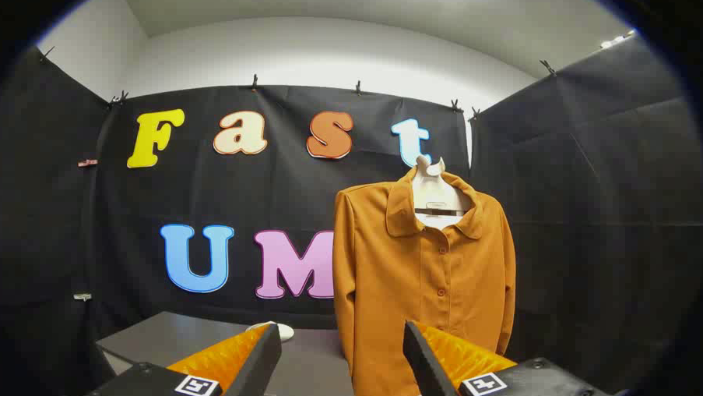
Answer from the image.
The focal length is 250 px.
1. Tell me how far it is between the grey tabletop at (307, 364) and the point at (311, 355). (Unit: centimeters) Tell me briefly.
Just about 3.8 centimetres.
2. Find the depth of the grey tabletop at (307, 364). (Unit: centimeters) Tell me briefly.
Looks like 38.2 centimetres.
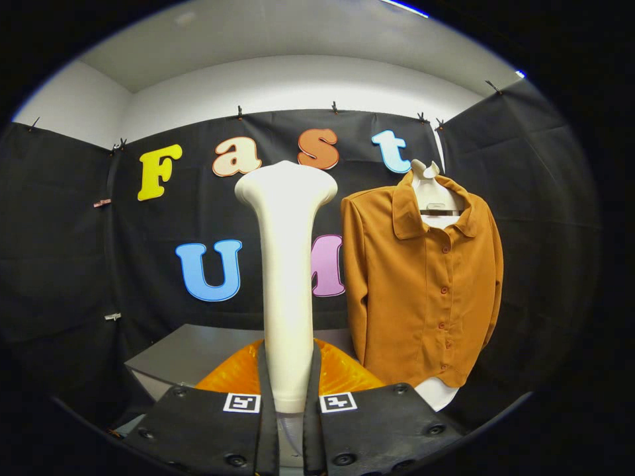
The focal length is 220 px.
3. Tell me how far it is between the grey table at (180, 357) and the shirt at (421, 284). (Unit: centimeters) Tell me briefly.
Just about 57.1 centimetres.
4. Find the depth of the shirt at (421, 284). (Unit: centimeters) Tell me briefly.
Looks like 40.2 centimetres.
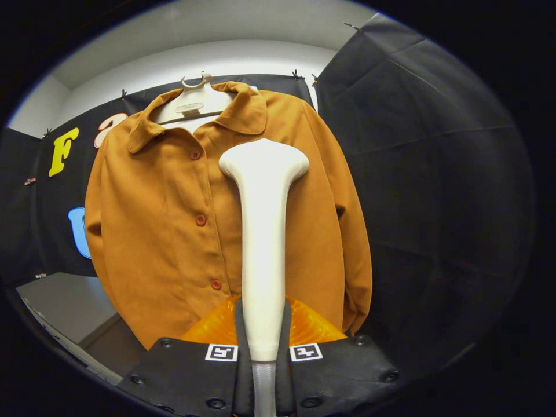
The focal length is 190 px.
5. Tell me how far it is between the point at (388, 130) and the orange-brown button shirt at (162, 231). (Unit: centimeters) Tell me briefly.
Just about 73.9 centimetres.
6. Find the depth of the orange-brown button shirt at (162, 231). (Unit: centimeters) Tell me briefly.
Looks like 21.4 centimetres.
